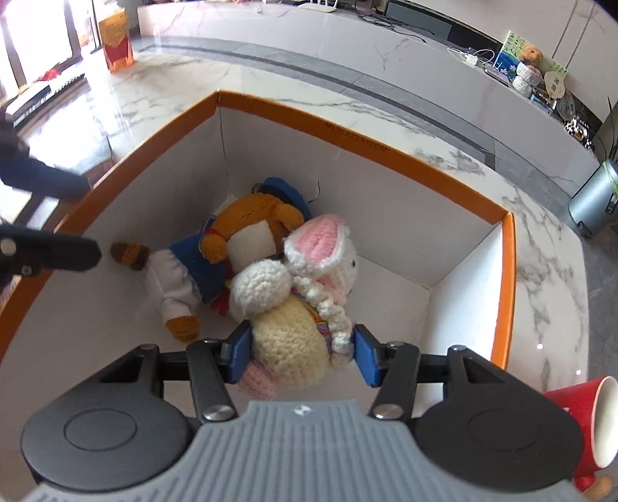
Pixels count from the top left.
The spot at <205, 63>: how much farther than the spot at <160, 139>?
Subtracting the depth of the spot at <160, 139> from that of the spot at <205, 63> gives 28.3cm.

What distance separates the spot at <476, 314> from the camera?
By my estimate, the spot at <476, 314> is 14.5cm from the camera.

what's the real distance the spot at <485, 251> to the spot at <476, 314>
The 3D distance between the spot at <485, 251> and the spot at <476, 314> comes to 4.5cm.

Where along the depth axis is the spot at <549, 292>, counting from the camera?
In this image, the depth of the spot at <549, 292> is roughly 26.0cm.

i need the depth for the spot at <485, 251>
By my estimate, the spot at <485, 251> is 16.3cm from the camera.

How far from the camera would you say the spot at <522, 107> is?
In this image, the depth of the spot at <522, 107> is roughly 98.4cm.

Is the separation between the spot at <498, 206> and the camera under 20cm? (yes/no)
Yes.

